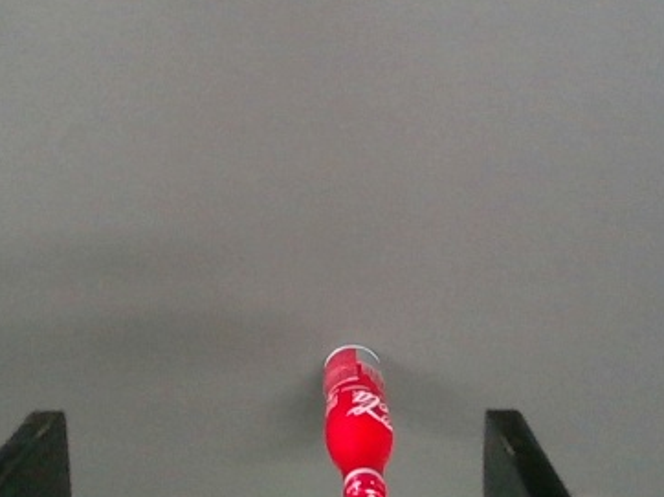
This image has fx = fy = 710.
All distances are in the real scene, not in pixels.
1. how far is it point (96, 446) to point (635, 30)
Close to 604 millimeters.
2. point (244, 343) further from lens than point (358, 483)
Yes.
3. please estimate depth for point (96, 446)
Looks like 674 millimeters.
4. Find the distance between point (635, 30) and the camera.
Estimated at 570 millimeters.
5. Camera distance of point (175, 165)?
About 591 millimeters from the camera.
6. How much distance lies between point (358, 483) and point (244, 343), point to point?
Straight line: 197 millimeters.
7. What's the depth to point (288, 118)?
I'd estimate 581 millimeters.
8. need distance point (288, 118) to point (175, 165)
That's roughly 104 millimeters.
